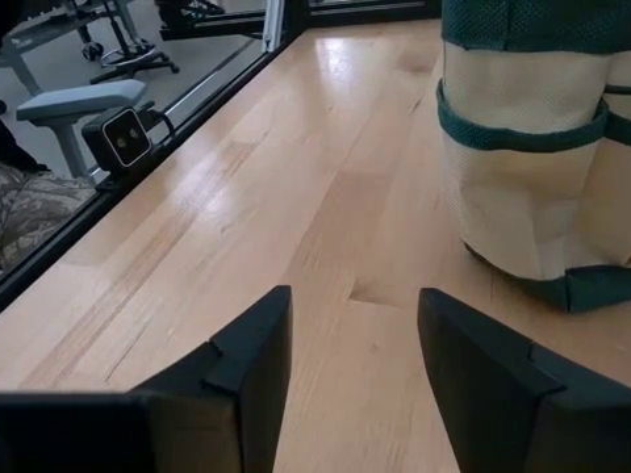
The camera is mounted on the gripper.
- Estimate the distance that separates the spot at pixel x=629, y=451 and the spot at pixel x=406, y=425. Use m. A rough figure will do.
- 0.15 m
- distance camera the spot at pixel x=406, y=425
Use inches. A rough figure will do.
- 7 in
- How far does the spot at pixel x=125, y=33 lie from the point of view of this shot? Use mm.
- 2517 mm
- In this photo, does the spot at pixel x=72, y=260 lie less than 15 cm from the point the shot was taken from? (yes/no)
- no
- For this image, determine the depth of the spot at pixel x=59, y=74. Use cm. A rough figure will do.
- 248 cm
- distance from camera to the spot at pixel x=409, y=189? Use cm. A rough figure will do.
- 31 cm
